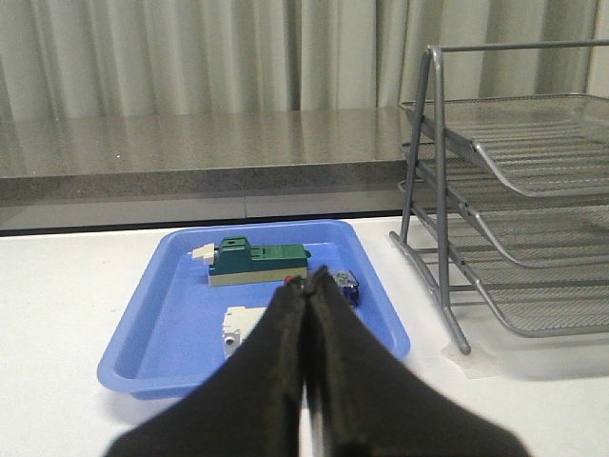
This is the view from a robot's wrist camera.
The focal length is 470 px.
Input: Distance of the point at x=566, y=422 from the lens? Roughly is fine. Spell it out.
Output: Fourteen inches
Input: Depth reading at the point at x=462, y=115? Roughly is fine. Spell it out.
Output: Twenty-six inches
Input: What's the z-distance of the point at x=187, y=327 from the camera? Roughly is fine. Spell it out.
Output: Nineteen inches
